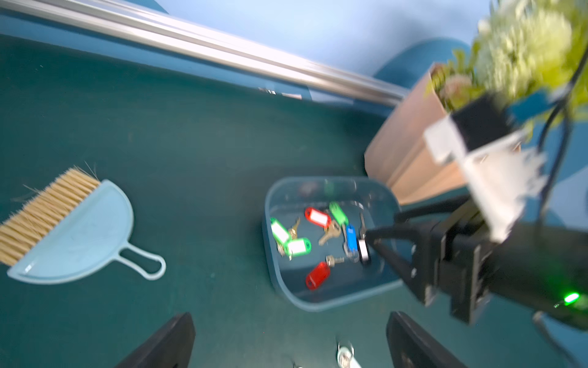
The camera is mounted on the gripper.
If a marble started at the pale blue dustpan seen at (86, 240) and rolled straight toward the right edge of the photo, would it cross the photo's centre line?
=> yes
In the camera's view, which way, left or right, should the pale-tagged key seen at (333, 230) be pushed to move it toward the gripper?
=> left
Treating the image as a 2D array with row 0 at the bottom, is the pale-tagged key seen at (333, 230) in a higher-numbered row than the flowerpot seen at (401, 164)?
=> no
Which side of the photo is the pale blue dustpan seen at (86, 240) not on, left or right?
=> right
If a curtain were drawn across the photo starting from the left edge, would the flowerpot seen at (401, 164) be hidden before the centre is?
=> no
Cropping slivers off the image's upper edge, which object is lost sooner, the flowerpot seen at (401, 164) or the pale-tagged key seen at (333, 230)?
=> the flowerpot
